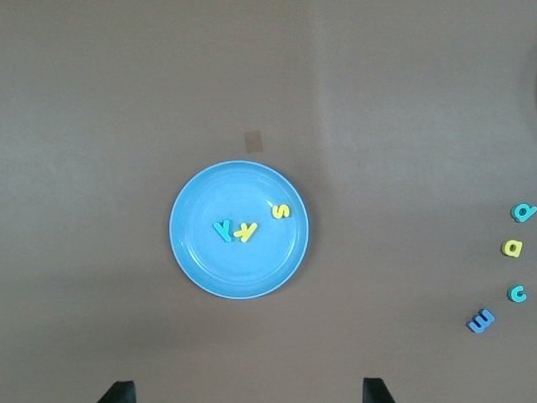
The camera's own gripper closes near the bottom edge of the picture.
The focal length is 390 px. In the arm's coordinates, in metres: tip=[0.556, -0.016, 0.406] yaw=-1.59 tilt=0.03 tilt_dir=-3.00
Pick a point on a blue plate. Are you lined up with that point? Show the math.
Blue plate: at (239, 229)
Where the gripper would land: (267, 252)
Offset right in the picture ~ -0.041 m
Offset up in the picture ~ 0.034 m
Picture right, in the arm's axes = (cos(yaw), sin(yaw)) = (cos(-1.59), sin(-1.59)) = (-0.019, -1.000)
Picture up, in the arm's axes = (-sin(yaw), cos(yaw)) = (1.000, -0.019)
Move = offset right * picture right + offset up * picture up = -0.041 * (-0.019, -1.000) + 0.034 * (1.000, -0.019) = (0.035, 0.040) m
New position = tip + move = (0.556, -0.016) + (0.035, 0.040) = (0.591, 0.024) m
Length of the move = sqrt(0.035**2 + 0.040**2) = 0.053 m
Lined up (within 0.02 m)? 0.053 >= 0.02, so no
